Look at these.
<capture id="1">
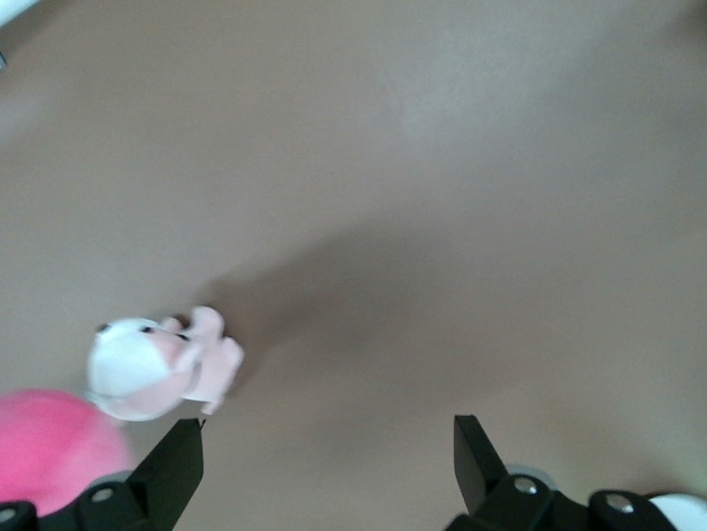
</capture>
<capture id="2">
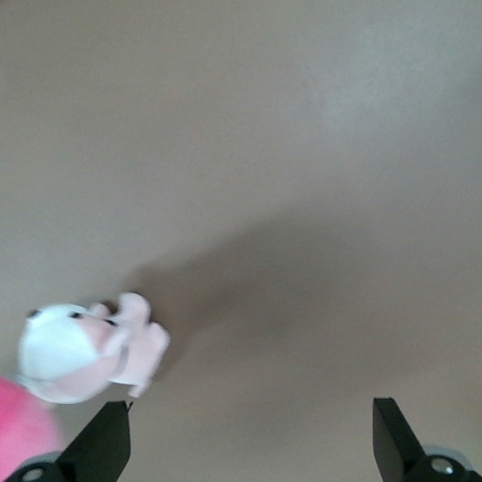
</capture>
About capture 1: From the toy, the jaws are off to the right as seen in the photo.
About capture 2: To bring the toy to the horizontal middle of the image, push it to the right.
